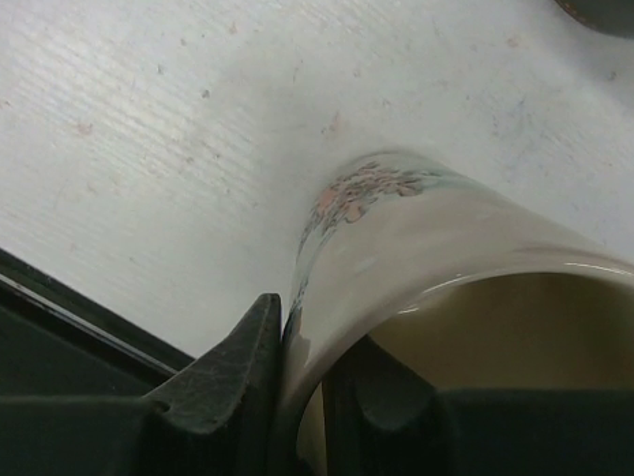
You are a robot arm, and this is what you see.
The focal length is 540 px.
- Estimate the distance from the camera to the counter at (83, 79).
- 20.8 cm
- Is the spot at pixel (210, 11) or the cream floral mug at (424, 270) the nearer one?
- the cream floral mug at (424, 270)
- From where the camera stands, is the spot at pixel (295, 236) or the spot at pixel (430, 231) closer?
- the spot at pixel (430, 231)
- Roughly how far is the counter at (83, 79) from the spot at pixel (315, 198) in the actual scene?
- 10.3 cm
